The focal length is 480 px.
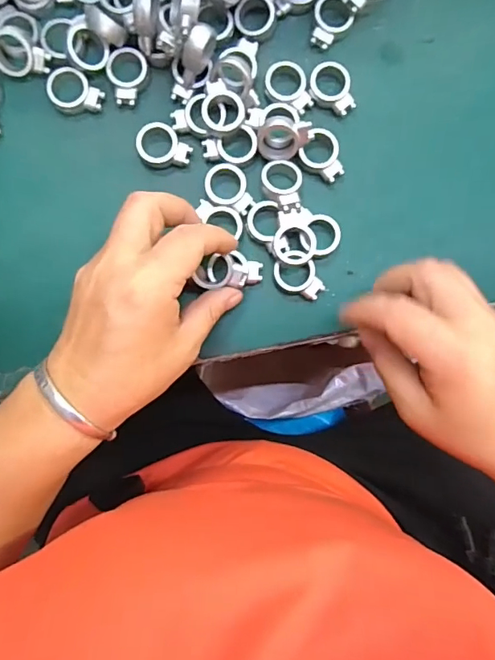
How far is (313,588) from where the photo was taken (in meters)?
0.21

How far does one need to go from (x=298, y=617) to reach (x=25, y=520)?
0.502 ft

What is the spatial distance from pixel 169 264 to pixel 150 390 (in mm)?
64

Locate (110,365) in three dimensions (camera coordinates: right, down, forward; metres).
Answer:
(-0.066, 0.017, 0.230)

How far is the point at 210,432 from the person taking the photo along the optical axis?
1.916 ft

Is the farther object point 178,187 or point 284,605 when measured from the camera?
point 178,187

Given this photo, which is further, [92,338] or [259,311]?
[259,311]

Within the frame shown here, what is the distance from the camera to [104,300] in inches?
9.06

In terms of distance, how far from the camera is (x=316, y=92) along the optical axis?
0.30m

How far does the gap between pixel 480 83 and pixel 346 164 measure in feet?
0.35

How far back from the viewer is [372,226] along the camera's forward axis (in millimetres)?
309

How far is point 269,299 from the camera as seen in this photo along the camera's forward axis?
1.008 ft

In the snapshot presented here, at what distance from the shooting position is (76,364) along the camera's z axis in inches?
9.24

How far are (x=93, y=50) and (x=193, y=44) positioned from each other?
0.07 m

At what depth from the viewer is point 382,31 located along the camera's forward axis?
31.5 centimetres

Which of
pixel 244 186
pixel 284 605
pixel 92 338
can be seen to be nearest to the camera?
pixel 284 605

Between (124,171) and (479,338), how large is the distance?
231mm

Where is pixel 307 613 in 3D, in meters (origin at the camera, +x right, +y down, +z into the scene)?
(0.026, 0.122, 0.204)

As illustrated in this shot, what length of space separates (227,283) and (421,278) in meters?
0.11

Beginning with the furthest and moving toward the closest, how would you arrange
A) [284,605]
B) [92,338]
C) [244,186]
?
1. [244,186]
2. [92,338]
3. [284,605]

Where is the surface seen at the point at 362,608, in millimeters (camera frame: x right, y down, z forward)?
(51, 124, 212)

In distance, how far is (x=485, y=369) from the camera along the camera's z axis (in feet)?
0.75

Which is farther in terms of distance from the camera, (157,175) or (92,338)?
(157,175)
